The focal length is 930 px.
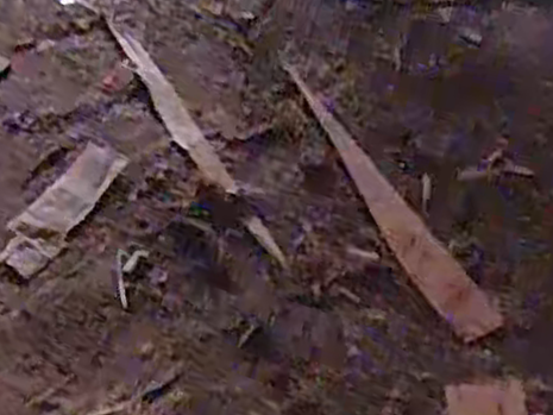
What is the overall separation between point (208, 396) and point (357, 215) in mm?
202

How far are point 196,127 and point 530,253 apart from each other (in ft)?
1.014

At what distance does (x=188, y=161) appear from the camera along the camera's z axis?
2.722ft

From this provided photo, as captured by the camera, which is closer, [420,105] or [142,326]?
[142,326]

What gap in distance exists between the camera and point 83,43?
0.919 metres

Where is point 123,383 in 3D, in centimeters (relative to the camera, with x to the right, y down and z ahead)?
(-11.5, 13.3, 69.7)

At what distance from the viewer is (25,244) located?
30.10 inches

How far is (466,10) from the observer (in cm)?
93.4

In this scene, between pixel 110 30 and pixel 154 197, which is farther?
pixel 110 30

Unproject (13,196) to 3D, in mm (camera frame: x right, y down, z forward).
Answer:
(-227, -9, 792)

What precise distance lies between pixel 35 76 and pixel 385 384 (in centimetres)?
44.3

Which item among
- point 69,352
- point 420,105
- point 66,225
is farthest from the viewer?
point 420,105

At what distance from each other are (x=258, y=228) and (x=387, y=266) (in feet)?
0.358

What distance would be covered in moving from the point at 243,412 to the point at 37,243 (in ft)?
0.742

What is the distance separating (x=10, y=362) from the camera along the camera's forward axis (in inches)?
27.28

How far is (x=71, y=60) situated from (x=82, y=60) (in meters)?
0.010

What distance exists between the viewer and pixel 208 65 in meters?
0.902

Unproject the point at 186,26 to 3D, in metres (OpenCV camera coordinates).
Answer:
(-0.091, -0.182, 0.939)

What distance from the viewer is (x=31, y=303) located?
73.0cm

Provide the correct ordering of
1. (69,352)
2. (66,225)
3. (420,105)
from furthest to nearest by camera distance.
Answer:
1. (420,105)
2. (66,225)
3. (69,352)

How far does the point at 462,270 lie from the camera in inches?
30.03

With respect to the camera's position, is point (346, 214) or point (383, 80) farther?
point (383, 80)

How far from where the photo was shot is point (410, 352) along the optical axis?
719mm
